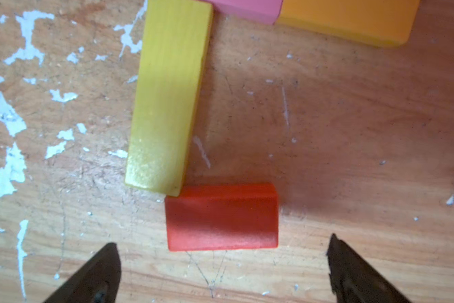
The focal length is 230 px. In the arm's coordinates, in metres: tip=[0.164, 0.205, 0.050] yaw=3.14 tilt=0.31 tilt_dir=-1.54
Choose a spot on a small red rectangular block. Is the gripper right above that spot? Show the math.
Small red rectangular block: at (216, 217)
Spot straight below the gripper: (227, 222)
Gap right in the picture ≈ -0.006 m
Gap up in the picture ≈ 0.003 m
Picture right, in the arm's axes = (cos(yaw), sin(yaw)) = (cos(3.14), sin(3.14)) = (-1.000, 0.002)
Picture up, in the arm's axes = (-sin(yaw), cos(yaw)) = (-0.002, -1.000)
Move = gap right × picture right + gap up × picture up = -0.006 × (-1.000, 0.002) + 0.003 × (-0.002, -1.000) = (0.006, -0.003) m
Target = tip + move = (0.164, 0.205) + (0.006, -0.003) = (0.170, 0.202) m
Distance to move = √(0.006² + (-0.003)²) = 0.007 m
Lined up (within 0.02 m)? 0.007 < 0.02, so yes
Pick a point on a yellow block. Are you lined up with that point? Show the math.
Yellow block: at (178, 20)
Spot straight below the gripper: (227, 222)
Gap right in the picture ≈ -0.024 m
Gap up in the picture ≈ 0.093 m
Picture right, in the arm's axes = (cos(yaw), sin(yaw)) = (cos(3.14), sin(3.14)) = (-1.000, 0.002)
Picture up, in the arm's axes = (-sin(yaw), cos(yaw)) = (-0.002, -1.000)
Move = gap right × picture right + gap up × picture up = -0.024 × (-1.000, 0.002) + 0.093 × (-0.002, -1.000) = (0.024, -0.093) m
Target = tip + move = (0.164, 0.205) + (0.024, -0.093) = (0.188, 0.112) m
Distance to move = √(0.024² + (-0.093)²) = 0.096 m
Lined up (within 0.02 m)? 0.096 ≥ 0.02, so no
